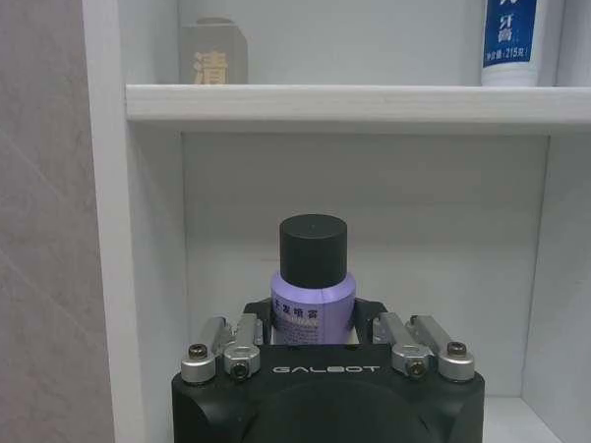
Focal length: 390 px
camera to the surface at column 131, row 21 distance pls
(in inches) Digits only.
7.3
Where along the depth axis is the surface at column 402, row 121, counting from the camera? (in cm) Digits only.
18.8
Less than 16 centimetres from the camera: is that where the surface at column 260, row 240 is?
No.
